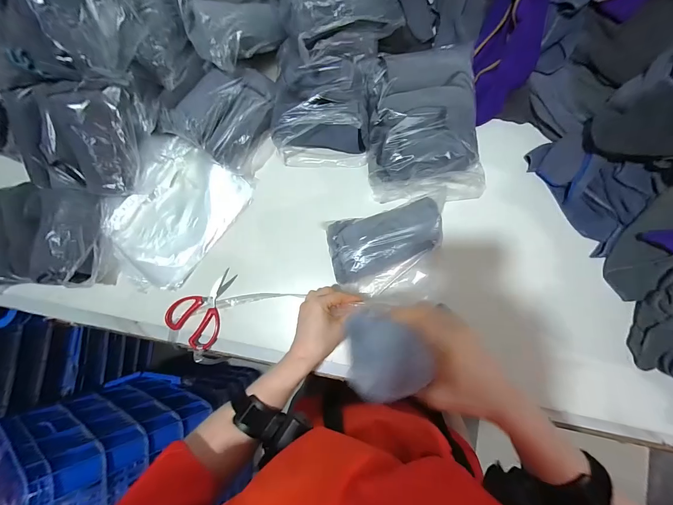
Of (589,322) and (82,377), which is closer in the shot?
(589,322)

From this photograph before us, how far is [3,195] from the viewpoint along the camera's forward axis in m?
0.500

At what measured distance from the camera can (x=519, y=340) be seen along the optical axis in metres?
0.459

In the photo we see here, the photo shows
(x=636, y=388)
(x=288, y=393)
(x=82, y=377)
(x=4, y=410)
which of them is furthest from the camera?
(x=82, y=377)

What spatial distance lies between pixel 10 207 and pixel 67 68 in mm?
269

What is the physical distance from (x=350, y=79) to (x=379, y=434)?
0.518 meters

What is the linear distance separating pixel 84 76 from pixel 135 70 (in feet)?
0.215

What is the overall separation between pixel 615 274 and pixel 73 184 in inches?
35.18

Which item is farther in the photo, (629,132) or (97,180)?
(97,180)

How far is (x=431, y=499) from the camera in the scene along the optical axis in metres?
0.242

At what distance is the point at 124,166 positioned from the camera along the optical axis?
0.498m

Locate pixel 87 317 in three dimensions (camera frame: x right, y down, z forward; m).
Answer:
(-0.449, 0.117, 0.535)

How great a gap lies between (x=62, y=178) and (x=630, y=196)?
2.978 feet

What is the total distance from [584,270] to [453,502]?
1.394 ft

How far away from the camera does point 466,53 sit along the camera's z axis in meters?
0.473

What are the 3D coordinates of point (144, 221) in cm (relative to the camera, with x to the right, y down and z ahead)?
(-34.3, -5.5, 53.0)

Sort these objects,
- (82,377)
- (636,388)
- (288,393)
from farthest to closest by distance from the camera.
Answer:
(82,377), (636,388), (288,393)

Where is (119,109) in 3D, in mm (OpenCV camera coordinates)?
(-335, -221, 459)

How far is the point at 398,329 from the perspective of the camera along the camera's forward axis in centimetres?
26.5

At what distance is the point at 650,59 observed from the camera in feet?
1.408

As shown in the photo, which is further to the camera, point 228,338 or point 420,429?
point 228,338

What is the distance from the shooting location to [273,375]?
0.367 meters

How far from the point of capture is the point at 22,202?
19.63 inches
